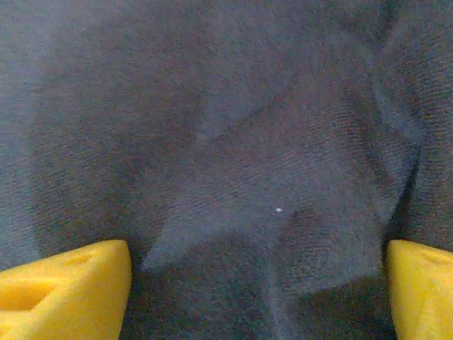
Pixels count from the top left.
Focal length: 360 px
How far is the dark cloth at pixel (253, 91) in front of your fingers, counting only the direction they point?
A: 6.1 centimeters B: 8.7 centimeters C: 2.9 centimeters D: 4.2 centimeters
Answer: C: 2.9 centimeters
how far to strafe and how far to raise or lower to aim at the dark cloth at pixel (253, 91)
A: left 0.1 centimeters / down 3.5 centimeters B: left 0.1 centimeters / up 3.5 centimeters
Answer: B: left 0.1 centimeters / up 3.5 centimeters
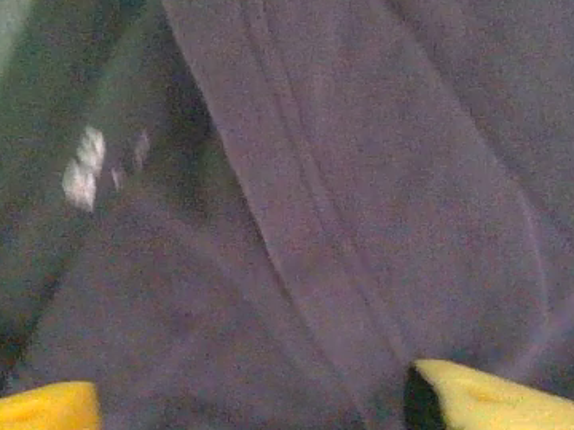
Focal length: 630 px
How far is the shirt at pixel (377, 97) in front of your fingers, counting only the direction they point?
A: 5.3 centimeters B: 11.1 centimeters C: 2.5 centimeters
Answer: B: 11.1 centimeters
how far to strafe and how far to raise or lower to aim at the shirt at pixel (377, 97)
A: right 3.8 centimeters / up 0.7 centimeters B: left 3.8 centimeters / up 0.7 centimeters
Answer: A: right 3.8 centimeters / up 0.7 centimeters
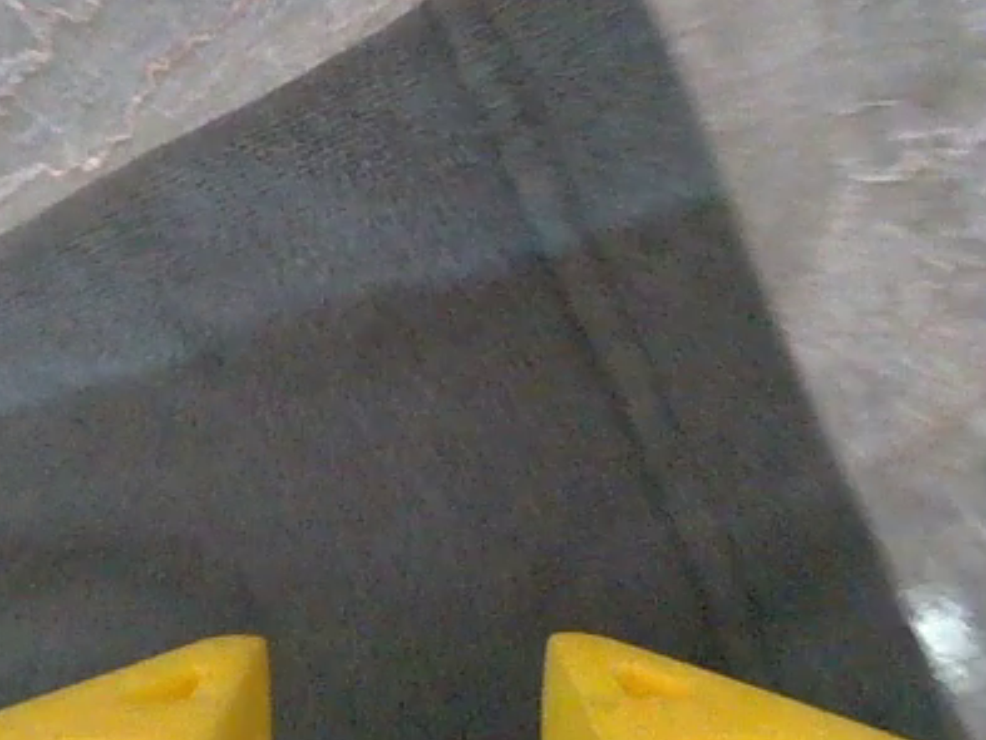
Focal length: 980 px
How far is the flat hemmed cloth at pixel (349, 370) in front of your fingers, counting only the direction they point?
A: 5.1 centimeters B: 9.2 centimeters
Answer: A: 5.1 centimeters
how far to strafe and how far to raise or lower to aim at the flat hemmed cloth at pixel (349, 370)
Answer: Left 0.8 centimeters / up 0.5 centimeters.
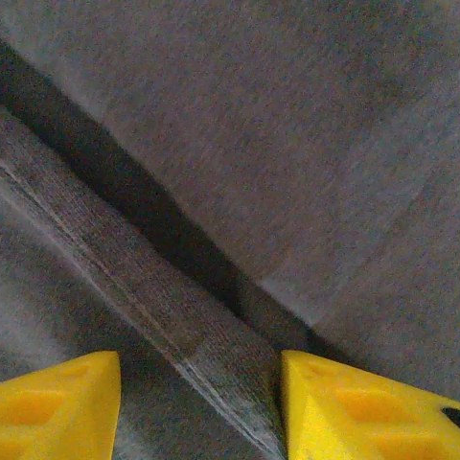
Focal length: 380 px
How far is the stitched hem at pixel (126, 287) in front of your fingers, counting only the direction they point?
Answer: 0.6 centimeters.
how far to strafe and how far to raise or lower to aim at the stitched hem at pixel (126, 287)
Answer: Left 1.7 centimeters / up 2.0 centimeters.
